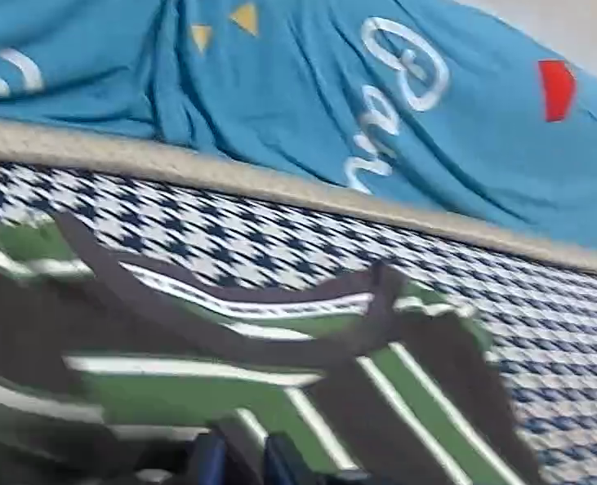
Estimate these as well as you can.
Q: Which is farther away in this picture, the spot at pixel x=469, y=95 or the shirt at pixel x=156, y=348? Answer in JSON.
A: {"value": "spot at pixel x=469, y=95"}
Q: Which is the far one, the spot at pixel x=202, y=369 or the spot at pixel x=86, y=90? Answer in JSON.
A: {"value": "spot at pixel x=86, y=90"}
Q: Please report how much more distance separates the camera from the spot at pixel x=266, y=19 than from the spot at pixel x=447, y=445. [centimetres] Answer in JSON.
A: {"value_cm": 11.3}
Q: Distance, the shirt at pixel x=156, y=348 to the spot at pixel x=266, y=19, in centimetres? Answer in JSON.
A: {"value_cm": 24.0}
